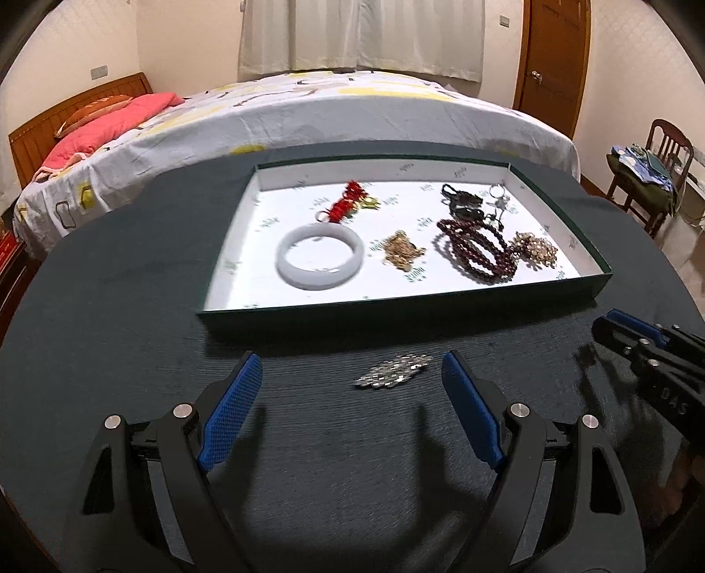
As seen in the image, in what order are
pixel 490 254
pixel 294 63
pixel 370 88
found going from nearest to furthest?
1. pixel 490 254
2. pixel 370 88
3. pixel 294 63

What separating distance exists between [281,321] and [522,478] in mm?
133

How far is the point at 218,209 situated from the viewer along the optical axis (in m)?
0.277

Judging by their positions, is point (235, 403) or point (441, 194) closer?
point (235, 403)

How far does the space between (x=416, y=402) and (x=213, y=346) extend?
13.2 centimetres

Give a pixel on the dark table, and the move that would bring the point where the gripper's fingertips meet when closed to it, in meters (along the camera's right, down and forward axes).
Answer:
(132,335), offset (-0.174, 0.005, 0.030)

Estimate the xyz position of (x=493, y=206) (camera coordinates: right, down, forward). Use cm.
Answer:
(16.3, -9.2, 27.8)

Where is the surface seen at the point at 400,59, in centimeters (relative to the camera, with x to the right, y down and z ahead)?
(31.0, -146.1, 129.5)

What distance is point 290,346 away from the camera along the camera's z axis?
0.162 metres

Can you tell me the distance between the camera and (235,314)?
0.450 feet

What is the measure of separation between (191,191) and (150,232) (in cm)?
9.7

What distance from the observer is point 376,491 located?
10.5 centimetres

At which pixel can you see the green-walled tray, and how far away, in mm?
(564, 289), 159 mm

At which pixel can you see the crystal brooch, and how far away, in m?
[393,373], 0.145 m

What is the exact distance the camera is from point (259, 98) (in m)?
0.551

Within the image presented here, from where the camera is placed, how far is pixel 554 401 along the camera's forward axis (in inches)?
5.04

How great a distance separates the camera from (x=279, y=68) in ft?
4.342

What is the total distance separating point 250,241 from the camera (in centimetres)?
23.2

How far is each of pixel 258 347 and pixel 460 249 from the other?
6.47 inches

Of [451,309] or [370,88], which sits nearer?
[451,309]
